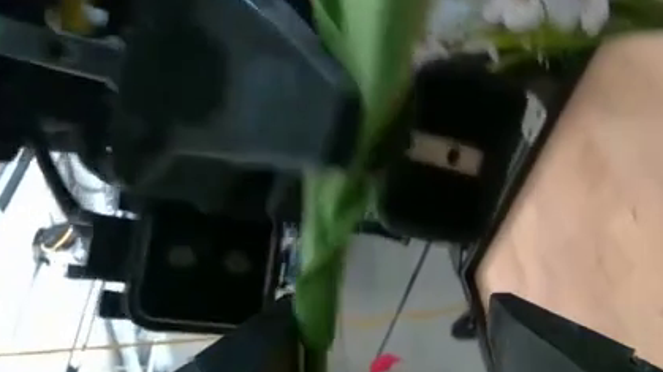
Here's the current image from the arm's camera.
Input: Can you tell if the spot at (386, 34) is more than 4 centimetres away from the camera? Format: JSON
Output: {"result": true}
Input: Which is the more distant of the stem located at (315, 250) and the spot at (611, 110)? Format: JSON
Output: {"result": "spot at (611, 110)"}
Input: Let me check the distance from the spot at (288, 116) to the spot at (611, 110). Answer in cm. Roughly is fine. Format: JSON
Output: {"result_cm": 60}
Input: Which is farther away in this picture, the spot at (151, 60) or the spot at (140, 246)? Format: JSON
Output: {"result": "spot at (140, 246)"}
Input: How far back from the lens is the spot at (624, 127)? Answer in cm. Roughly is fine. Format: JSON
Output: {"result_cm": 56}
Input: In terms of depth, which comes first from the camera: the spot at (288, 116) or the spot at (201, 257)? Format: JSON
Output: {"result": "spot at (288, 116)"}
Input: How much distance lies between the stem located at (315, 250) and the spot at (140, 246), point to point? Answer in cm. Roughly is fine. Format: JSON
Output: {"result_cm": 9}
